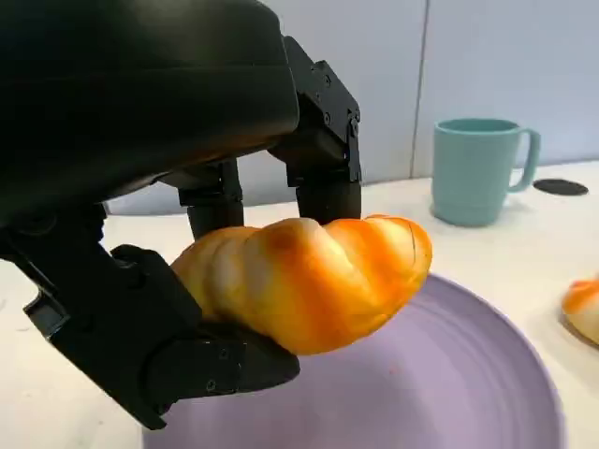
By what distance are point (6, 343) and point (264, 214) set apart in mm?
223

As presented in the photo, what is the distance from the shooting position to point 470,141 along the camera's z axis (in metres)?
0.270

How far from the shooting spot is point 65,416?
0.191m

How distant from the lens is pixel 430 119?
39.7 centimetres

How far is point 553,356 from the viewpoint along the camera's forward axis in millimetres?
192

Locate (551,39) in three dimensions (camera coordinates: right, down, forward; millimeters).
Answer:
(252, -191, 372)

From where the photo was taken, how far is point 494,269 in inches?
10.37

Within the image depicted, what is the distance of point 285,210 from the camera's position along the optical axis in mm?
378

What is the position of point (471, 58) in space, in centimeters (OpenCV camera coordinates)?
(16.9, -17.1, 37.0)

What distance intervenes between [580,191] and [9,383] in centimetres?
48.2

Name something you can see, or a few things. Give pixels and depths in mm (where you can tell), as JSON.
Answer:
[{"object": "mug", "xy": [477, 168], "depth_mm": 279}, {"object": "held bread", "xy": [309, 275]}, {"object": "plate", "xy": [449, 383]}]

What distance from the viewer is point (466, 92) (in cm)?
38.7

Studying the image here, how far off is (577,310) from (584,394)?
4.7 cm

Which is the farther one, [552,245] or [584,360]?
[552,245]

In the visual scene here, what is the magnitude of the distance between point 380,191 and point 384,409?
271 mm

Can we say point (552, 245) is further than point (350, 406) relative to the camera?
Yes

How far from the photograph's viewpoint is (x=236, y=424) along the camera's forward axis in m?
0.169

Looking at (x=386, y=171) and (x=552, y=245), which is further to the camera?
(x=386, y=171)
